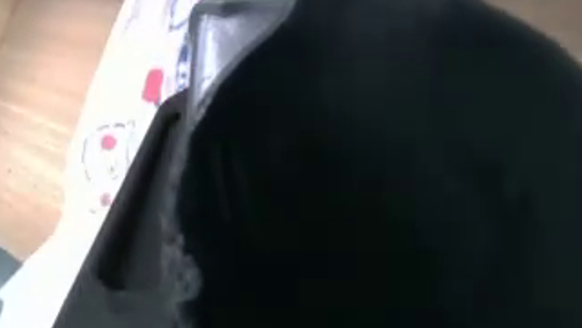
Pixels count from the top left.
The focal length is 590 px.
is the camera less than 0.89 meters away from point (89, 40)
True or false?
true

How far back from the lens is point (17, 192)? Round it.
approximately 56 centimeters

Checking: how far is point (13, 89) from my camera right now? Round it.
approximately 62 centimeters

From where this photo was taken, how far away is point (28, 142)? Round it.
approximately 58 centimeters

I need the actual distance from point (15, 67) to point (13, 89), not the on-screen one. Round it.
approximately 3 centimeters

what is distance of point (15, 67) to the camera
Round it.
approximately 63 centimeters

